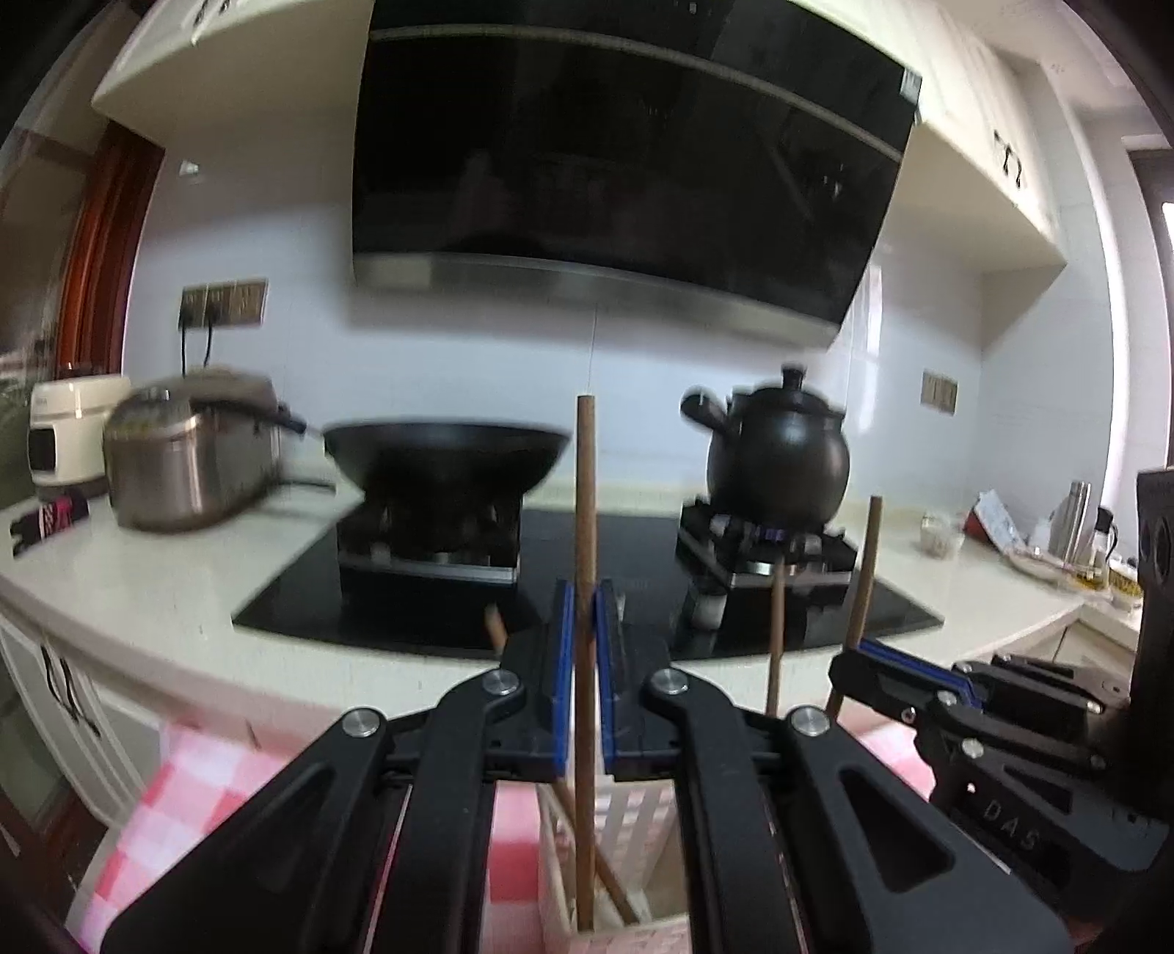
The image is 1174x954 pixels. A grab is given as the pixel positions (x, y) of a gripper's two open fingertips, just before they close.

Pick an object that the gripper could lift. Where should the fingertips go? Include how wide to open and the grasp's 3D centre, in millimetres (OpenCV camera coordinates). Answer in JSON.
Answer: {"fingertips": [[676, 614], [726, 616]], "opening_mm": 53, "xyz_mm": [114, 130, 425]}

